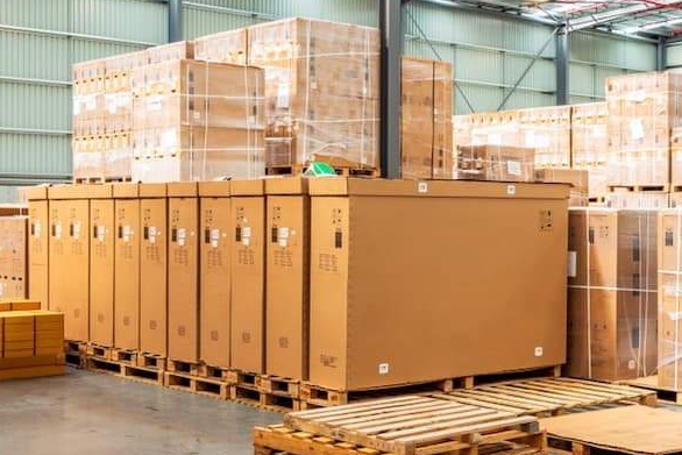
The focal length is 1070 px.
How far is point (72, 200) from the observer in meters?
9.26

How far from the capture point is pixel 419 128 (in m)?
8.77

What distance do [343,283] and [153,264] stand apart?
2.23 metres

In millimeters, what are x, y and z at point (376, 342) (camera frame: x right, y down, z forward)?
(223, 711, 6664)

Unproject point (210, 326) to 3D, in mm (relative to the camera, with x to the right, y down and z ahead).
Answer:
(-924, 698, 7670)

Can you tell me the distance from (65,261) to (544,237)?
168 inches

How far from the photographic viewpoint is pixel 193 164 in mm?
8040

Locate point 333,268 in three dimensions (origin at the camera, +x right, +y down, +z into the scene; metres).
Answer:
(-0.04, 0.25, 6.66)

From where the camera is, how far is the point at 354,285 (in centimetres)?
658

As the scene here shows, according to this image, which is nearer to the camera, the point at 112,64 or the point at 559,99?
the point at 112,64

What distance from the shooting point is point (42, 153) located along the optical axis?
885 inches

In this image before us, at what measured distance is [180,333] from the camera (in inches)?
314

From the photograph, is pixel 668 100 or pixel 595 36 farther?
pixel 595 36

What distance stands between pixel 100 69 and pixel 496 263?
3.98 meters

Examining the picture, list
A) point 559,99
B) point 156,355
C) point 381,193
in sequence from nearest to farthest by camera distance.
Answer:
point 381,193 < point 156,355 < point 559,99

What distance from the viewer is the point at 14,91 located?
21.9 meters

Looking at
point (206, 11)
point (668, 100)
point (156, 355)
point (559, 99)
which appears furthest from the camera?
point (559, 99)

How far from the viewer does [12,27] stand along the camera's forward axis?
70.9 ft

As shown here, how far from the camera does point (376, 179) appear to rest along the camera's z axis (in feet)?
21.9

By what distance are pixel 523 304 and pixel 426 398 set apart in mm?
1547

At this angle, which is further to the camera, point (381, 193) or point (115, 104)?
point (115, 104)

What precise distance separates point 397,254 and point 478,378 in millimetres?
1156

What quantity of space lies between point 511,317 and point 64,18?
1710 cm
